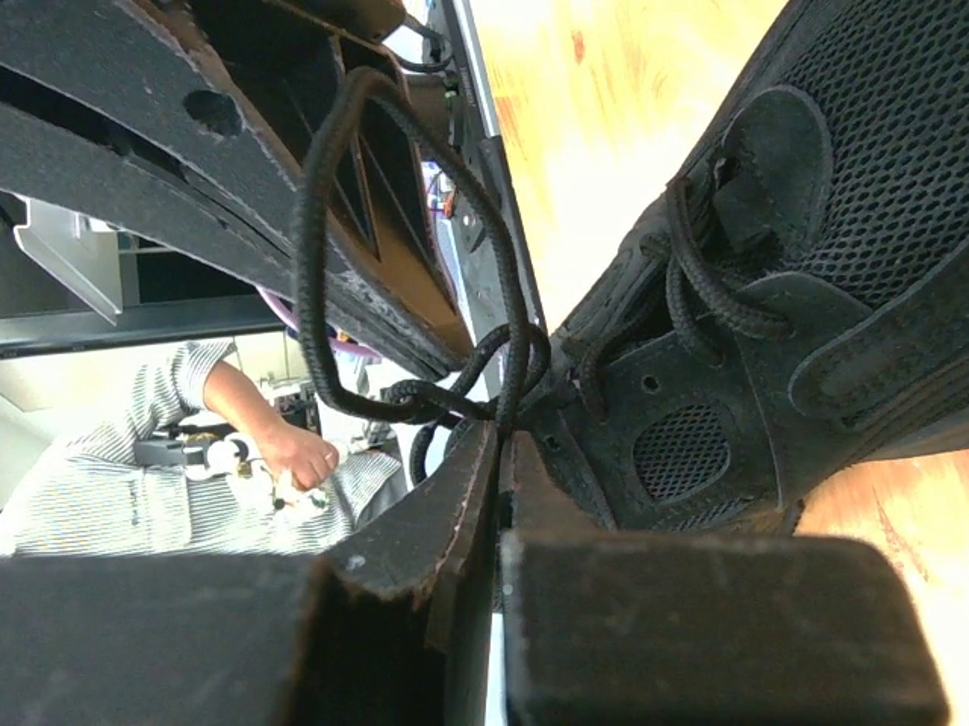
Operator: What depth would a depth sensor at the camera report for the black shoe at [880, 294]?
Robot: 10.2 centimetres
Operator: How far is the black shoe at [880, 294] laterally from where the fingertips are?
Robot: 6.2 centimetres to the right
